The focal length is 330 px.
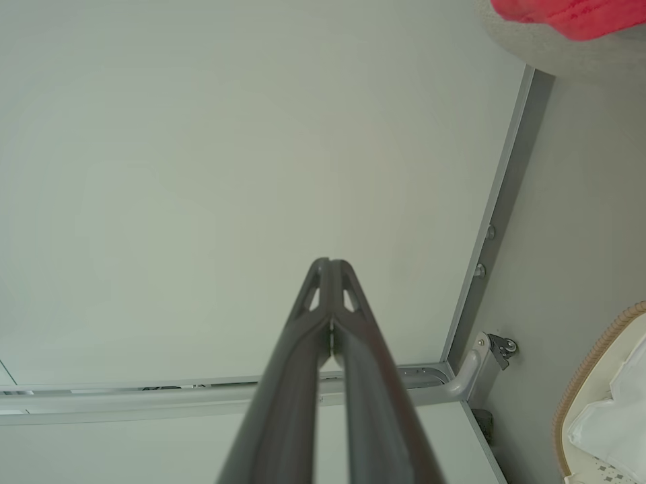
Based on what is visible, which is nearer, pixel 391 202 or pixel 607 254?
pixel 607 254

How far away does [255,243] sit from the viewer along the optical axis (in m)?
0.69

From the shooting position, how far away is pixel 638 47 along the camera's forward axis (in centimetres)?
16.8

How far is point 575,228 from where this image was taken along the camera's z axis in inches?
22.31

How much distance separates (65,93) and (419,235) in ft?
2.30

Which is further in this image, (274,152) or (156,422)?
(156,422)

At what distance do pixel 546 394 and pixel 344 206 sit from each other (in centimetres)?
54.3

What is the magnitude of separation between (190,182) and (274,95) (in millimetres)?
222

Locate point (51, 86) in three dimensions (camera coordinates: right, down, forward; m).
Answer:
(-0.438, -0.252, 0.510)

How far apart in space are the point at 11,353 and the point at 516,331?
120.4 centimetres

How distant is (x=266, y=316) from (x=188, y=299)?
0.593ft

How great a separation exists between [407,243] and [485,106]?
11.89 inches

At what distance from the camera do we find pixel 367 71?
54.8cm

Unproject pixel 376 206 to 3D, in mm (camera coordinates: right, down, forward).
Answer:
(110, -72, 676)

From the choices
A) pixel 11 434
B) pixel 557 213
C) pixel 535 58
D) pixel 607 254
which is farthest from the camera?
pixel 11 434

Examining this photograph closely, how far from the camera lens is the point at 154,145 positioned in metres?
0.57

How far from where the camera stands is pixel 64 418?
2.432 feet

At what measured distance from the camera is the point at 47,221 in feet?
2.04

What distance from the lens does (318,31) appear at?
51.4 cm

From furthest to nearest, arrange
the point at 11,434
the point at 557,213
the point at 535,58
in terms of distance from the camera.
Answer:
1. the point at 11,434
2. the point at 557,213
3. the point at 535,58

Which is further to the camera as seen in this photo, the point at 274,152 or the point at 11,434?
the point at 11,434

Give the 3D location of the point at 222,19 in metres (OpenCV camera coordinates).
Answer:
(-0.153, -0.341, 0.494)

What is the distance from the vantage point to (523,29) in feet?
0.80
